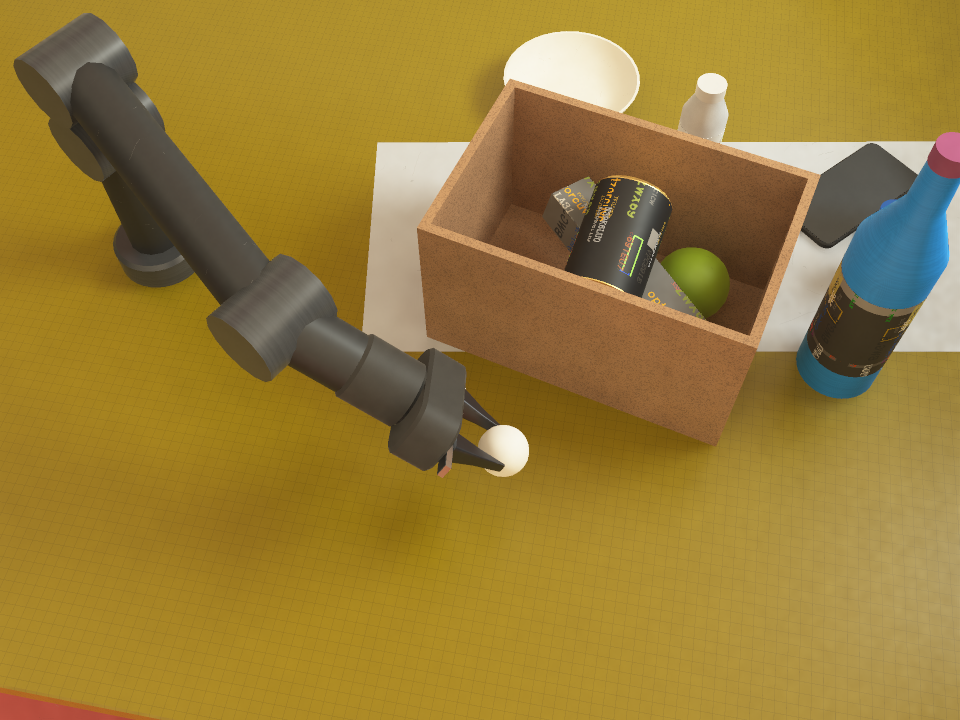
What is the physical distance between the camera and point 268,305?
0.74 metres

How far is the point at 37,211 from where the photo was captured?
109.6cm

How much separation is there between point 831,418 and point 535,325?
300 mm

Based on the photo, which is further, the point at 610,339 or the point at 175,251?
the point at 175,251

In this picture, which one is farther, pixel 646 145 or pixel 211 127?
pixel 211 127

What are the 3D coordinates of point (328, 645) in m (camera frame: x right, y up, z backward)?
(-0.127, -0.239, -0.843)

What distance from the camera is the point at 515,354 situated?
960mm

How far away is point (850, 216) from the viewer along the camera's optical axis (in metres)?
1.07

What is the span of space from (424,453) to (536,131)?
0.38 metres

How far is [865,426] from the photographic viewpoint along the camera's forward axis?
37.39 inches

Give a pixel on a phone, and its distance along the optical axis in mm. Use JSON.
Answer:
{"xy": [854, 193], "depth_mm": 1091}

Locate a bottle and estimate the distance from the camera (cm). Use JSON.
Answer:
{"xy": [882, 281], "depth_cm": 81.6}

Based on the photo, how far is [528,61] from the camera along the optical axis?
1185 mm

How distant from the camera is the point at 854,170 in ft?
3.64

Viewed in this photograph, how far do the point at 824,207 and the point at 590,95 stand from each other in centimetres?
29.8

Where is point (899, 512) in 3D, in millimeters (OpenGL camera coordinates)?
(376, -137, -903)

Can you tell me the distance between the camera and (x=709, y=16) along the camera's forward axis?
1.26 metres

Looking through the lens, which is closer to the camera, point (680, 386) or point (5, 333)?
point (680, 386)

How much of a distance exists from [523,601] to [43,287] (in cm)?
59.2
